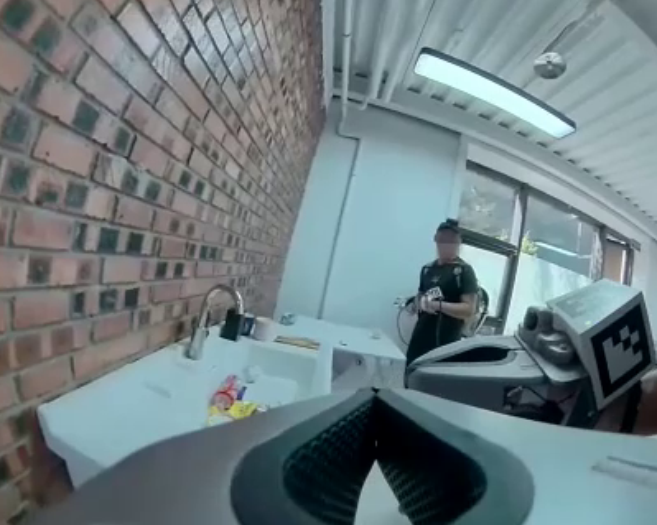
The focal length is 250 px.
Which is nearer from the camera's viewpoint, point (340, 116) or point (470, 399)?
point (470, 399)

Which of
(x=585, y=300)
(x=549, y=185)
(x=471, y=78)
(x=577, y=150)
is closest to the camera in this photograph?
(x=585, y=300)

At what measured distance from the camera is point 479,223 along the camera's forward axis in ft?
7.842

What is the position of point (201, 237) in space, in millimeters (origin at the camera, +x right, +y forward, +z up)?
(-406, 778, 79)

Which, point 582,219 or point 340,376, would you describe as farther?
point 582,219

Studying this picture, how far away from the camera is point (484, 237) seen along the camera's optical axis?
234.8 cm

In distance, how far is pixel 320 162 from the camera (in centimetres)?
216.6

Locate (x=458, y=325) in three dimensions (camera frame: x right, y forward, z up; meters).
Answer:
(0.877, 1.514, -0.431)

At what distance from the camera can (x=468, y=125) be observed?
201.7 centimetres

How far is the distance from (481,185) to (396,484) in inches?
118.58

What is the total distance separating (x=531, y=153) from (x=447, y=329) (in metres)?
2.186

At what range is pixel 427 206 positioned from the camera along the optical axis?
6.974 feet

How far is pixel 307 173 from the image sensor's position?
207.5cm

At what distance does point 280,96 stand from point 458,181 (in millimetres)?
1808

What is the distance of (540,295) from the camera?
2407 millimetres

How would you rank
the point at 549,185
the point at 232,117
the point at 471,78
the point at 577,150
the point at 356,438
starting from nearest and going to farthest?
the point at 356,438
the point at 232,117
the point at 471,78
the point at 577,150
the point at 549,185

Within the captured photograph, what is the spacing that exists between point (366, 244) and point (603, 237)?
3.795 meters

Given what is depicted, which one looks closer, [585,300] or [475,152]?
[585,300]

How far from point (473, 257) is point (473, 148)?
1.167 metres

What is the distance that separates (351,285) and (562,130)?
6.849ft

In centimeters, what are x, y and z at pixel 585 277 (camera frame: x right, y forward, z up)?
(362.7, 242.4, -19.1)

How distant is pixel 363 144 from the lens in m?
2.154

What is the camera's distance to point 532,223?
2.428 m
